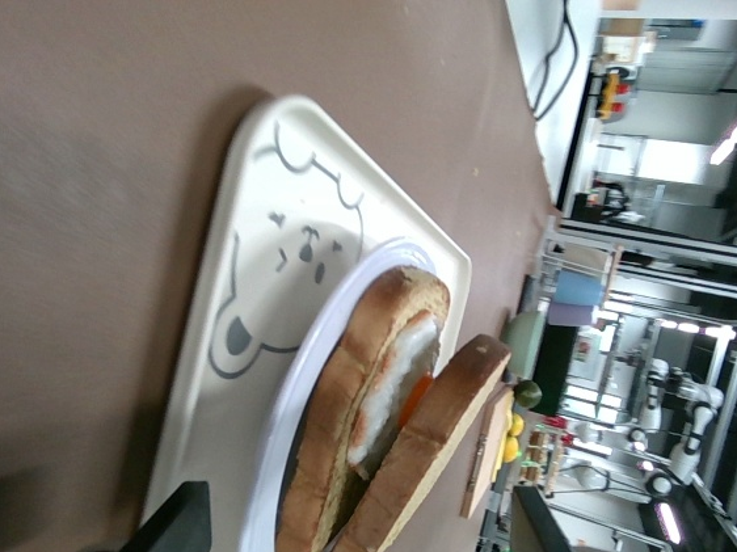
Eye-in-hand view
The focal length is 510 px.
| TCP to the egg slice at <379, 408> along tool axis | 7 centimeters |
